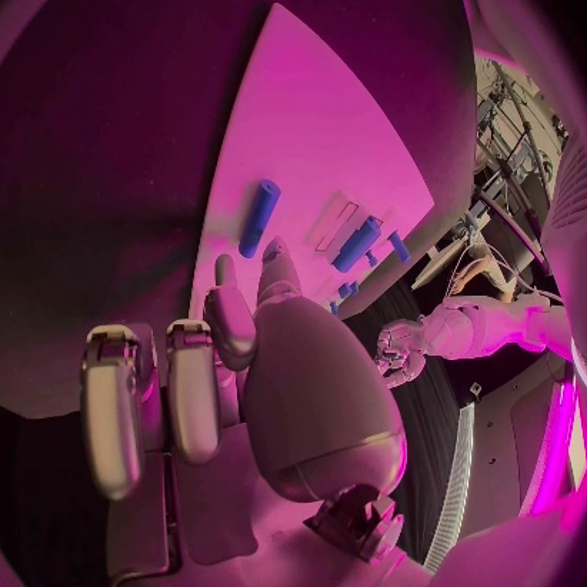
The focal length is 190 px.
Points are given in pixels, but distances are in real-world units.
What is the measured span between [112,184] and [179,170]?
0.039 m

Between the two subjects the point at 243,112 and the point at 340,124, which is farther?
the point at 340,124

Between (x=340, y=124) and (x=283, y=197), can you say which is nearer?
(x=340, y=124)

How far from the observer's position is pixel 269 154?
10.7 centimetres

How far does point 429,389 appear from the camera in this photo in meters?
1.673

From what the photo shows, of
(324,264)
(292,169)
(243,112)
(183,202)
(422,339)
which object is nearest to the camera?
(243,112)

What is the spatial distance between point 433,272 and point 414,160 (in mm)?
1573

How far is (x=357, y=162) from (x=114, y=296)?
0.731 ft

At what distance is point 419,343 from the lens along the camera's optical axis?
1.256 ft

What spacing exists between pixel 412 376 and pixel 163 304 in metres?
0.477

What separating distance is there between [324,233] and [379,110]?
102mm

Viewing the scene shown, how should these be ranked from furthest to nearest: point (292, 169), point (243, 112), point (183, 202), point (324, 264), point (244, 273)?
point (324, 264) > point (244, 273) > point (292, 169) > point (183, 202) > point (243, 112)

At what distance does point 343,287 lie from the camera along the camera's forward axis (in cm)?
36.4

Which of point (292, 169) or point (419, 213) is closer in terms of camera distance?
point (292, 169)

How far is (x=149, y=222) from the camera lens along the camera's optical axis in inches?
3.77

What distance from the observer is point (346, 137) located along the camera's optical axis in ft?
0.405

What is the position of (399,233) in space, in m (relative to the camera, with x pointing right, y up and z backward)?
(0.194, 0.088, -0.319)

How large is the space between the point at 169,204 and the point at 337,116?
11.8 centimetres

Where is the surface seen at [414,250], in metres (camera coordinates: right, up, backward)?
(0.357, 0.103, -0.502)

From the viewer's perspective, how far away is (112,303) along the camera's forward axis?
4.51 inches

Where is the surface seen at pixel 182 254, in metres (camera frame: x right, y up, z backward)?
(-0.085, 0.025, -0.131)

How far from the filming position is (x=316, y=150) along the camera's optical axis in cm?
12.1

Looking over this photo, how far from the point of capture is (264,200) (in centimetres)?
11.4
